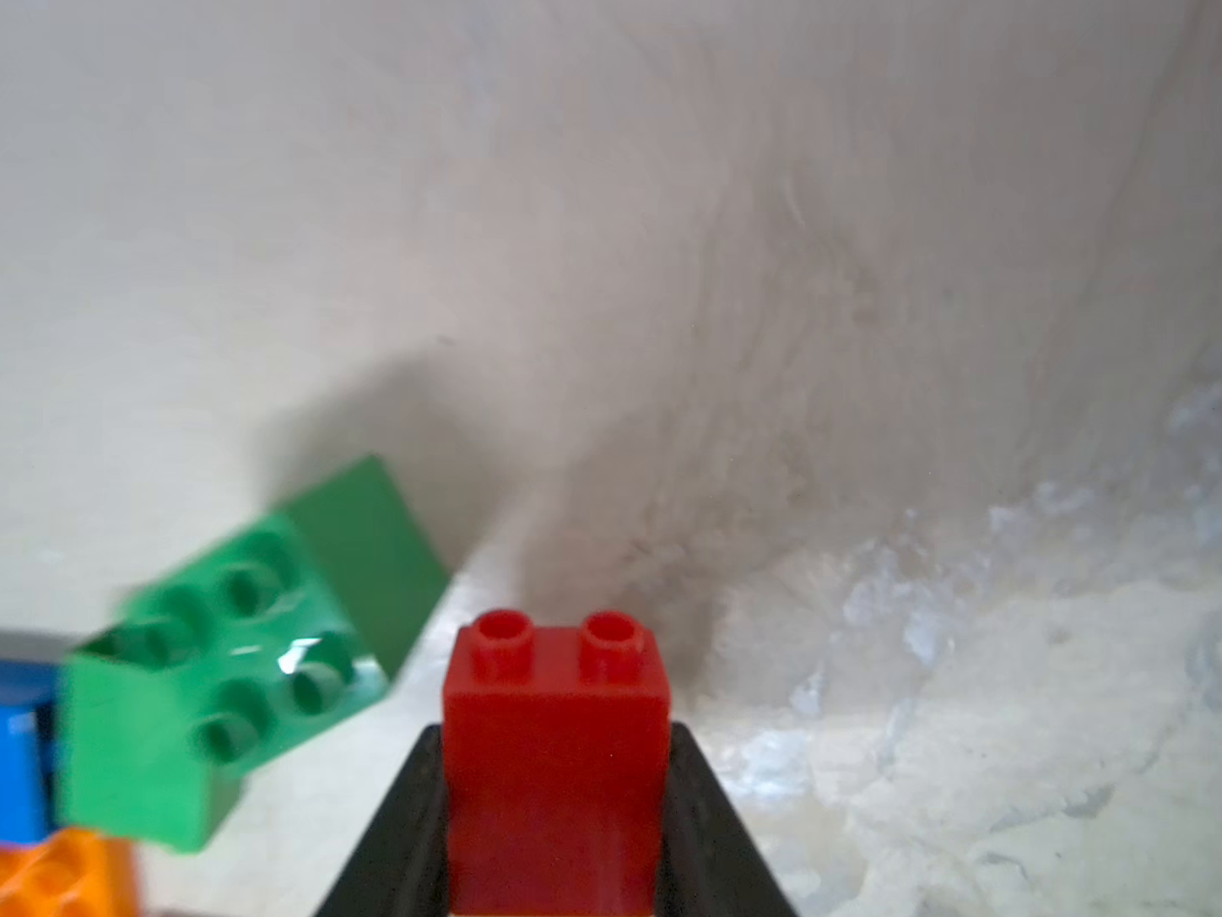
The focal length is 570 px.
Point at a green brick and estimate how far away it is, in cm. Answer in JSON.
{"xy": [256, 647], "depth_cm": 9.0}
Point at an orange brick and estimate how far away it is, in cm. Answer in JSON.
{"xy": [59, 889], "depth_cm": 13.2}
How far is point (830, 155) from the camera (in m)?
0.11
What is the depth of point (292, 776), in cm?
13.7
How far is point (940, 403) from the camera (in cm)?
11.2
